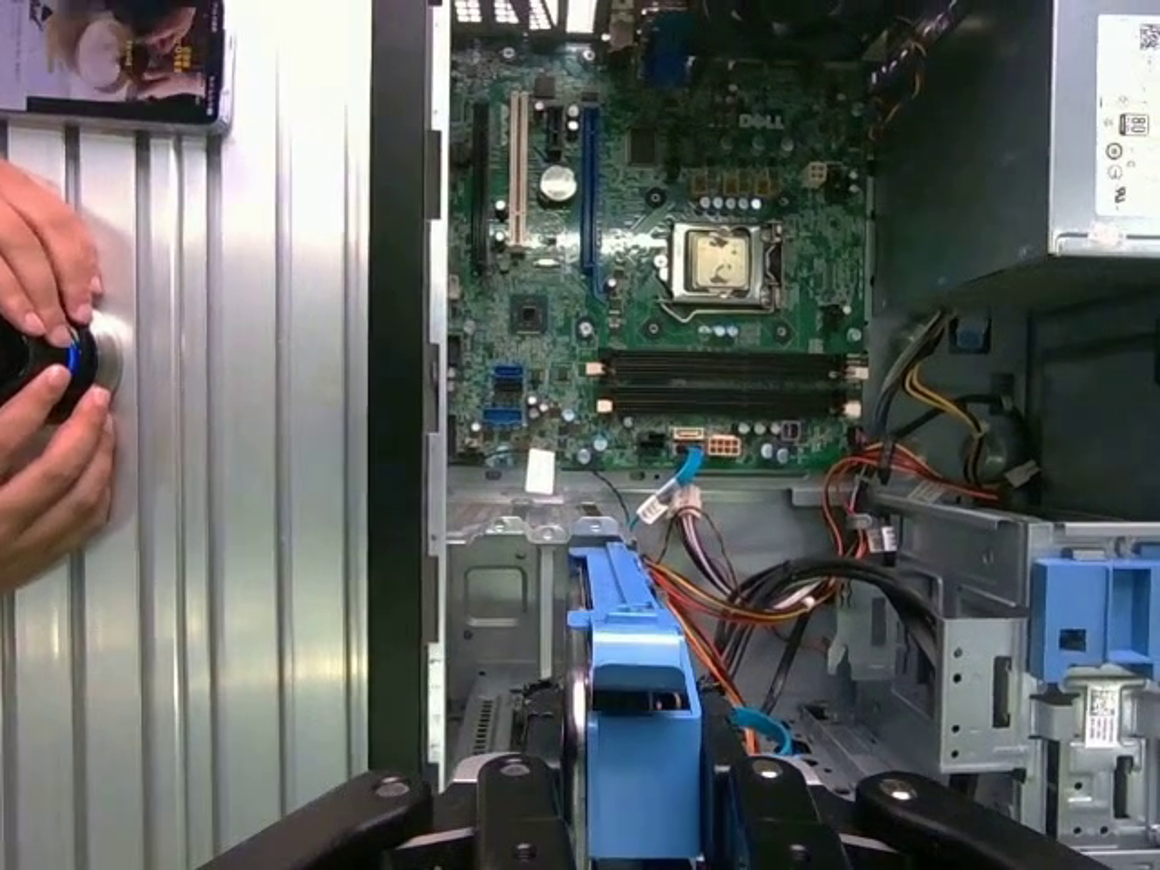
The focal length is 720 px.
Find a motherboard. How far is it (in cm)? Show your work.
Position in the image: (671, 272)
Edge pixels: (654, 466), (661, 68)
Size in the image = sqrt((661 - 654)^2 + (466 - 68)^2) = 398 px
Real size ≈ 22.9 cm
Depth = focal length * real size / size in the image = 720 * 22.9 / 398 = 41.4 cm
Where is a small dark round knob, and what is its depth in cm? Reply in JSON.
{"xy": [46, 354], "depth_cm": 37.5}
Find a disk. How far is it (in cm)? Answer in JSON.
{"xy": [635, 696], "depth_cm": 13.4}
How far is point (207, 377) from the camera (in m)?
0.42
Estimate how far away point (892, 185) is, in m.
0.41
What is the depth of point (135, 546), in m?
0.42
